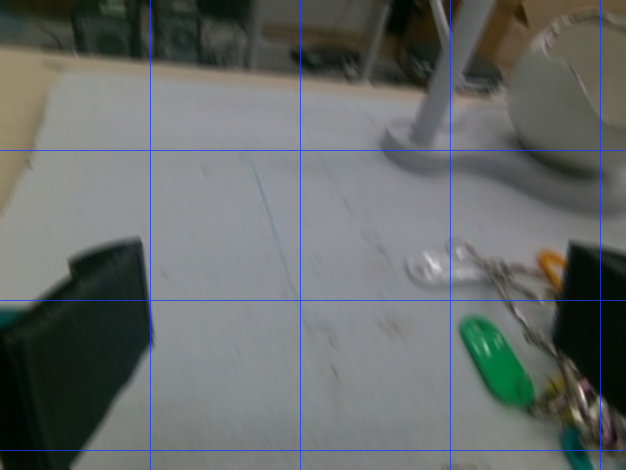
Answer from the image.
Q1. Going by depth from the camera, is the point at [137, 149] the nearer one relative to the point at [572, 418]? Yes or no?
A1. no

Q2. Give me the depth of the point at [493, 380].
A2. 0.194 m

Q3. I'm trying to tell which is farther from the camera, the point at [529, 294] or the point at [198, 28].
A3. the point at [198, 28]

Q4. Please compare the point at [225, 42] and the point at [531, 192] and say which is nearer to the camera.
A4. the point at [531, 192]

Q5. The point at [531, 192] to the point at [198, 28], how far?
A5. 1.482 m

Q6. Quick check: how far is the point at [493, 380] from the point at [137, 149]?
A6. 0.245 m

